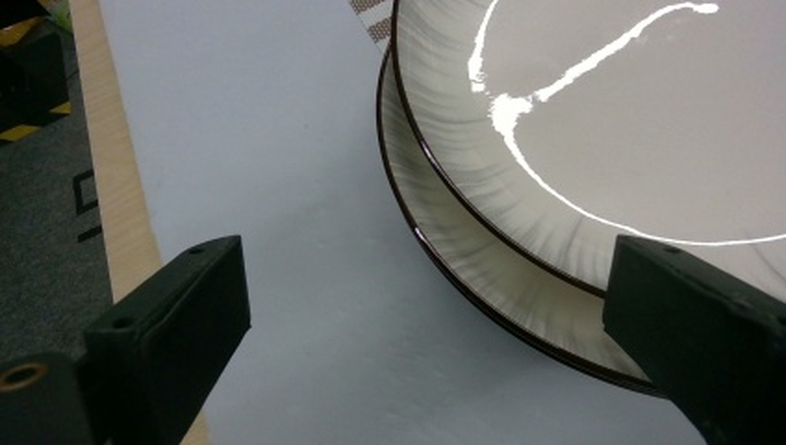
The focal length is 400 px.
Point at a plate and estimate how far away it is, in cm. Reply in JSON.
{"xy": [542, 308], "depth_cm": 11.1}
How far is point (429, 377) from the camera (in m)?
0.138
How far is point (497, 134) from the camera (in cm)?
15.3
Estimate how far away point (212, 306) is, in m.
0.077
